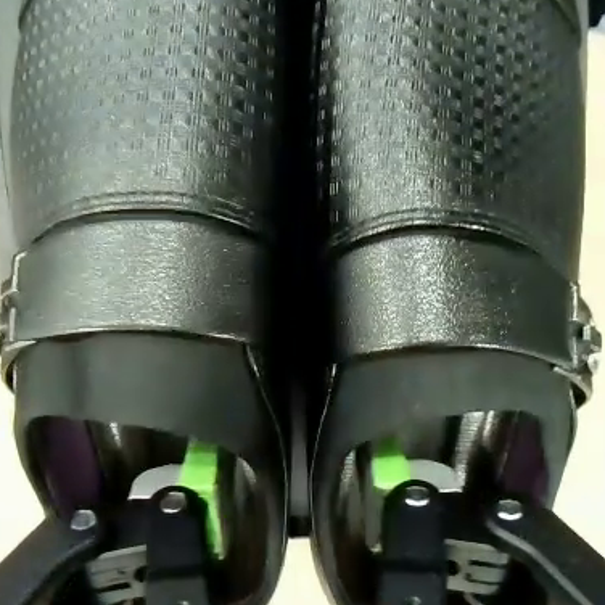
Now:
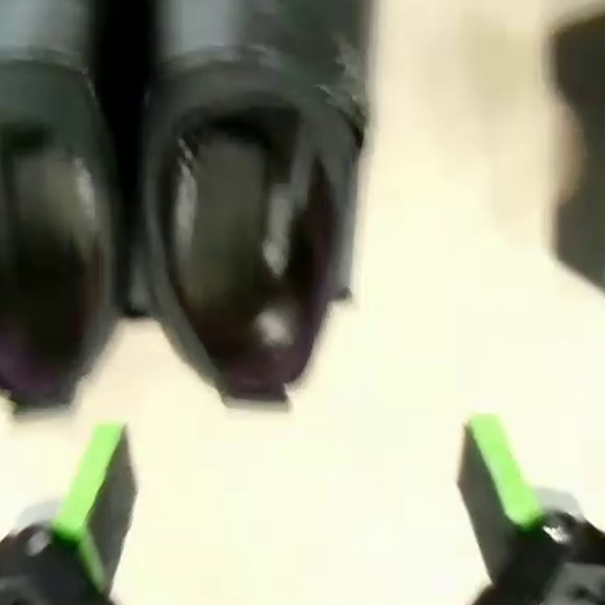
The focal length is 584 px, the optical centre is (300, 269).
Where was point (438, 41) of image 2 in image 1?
out of view
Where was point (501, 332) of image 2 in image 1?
out of view
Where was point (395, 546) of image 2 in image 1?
out of view
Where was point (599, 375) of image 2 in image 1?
out of view
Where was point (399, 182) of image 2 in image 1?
hidden
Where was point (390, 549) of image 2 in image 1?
out of view
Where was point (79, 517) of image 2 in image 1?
on the gripper
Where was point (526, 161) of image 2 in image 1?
out of view
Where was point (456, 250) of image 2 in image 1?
out of view
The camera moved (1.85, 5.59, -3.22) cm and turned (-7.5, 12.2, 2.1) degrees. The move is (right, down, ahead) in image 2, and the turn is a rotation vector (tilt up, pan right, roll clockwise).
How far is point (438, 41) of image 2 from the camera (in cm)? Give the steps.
Match in image 1: out of view, so can't triangulate
Depth ≈ 34.2 cm
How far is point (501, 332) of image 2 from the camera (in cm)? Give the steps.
Match in image 1: out of view, so can't triangulate
Depth ≈ 39.4 cm
